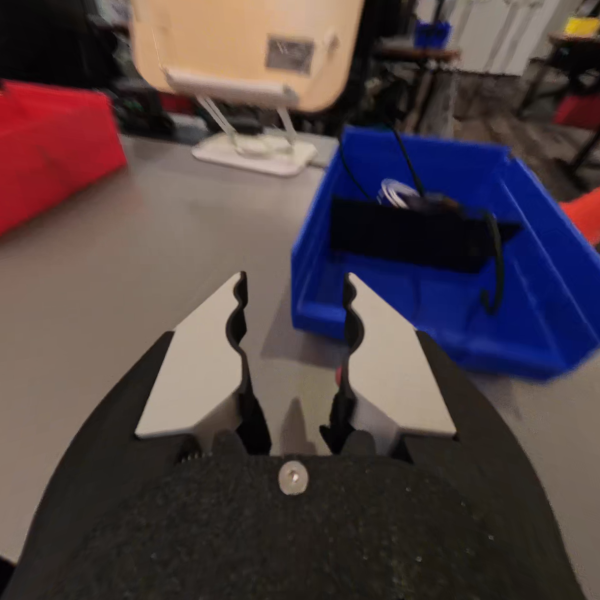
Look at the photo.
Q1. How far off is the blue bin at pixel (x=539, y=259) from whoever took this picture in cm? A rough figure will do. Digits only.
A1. 23

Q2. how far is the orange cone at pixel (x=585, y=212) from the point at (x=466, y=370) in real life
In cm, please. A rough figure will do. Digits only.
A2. 187

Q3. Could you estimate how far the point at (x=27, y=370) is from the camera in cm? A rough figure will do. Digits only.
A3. 22

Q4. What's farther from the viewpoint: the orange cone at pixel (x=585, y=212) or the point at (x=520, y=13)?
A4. point at (x=520, y=13)

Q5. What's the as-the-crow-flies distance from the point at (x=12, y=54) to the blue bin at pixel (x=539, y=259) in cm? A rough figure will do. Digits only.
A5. 146

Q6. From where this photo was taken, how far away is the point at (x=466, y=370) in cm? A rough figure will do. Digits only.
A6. 24

